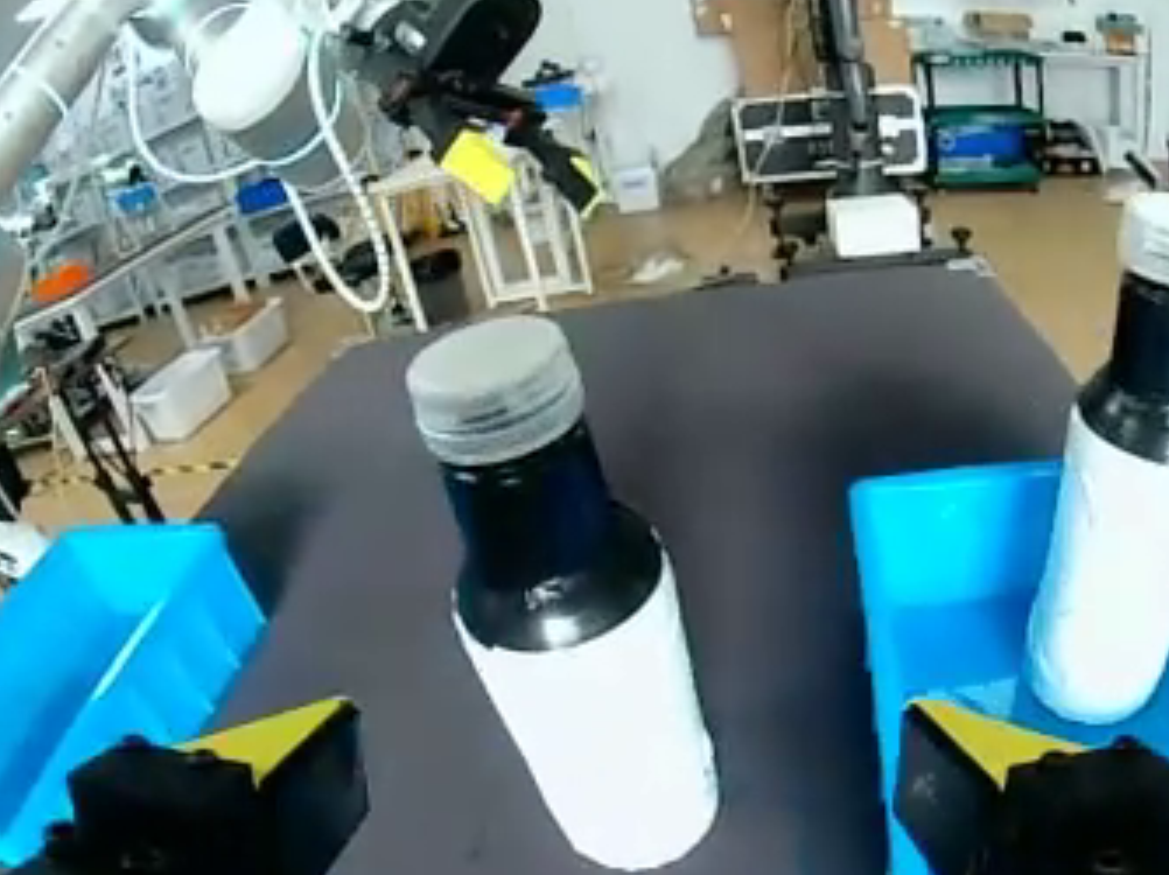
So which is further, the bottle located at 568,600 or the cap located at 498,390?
bottle

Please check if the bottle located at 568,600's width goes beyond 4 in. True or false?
false

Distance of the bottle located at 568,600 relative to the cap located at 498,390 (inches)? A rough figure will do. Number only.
2

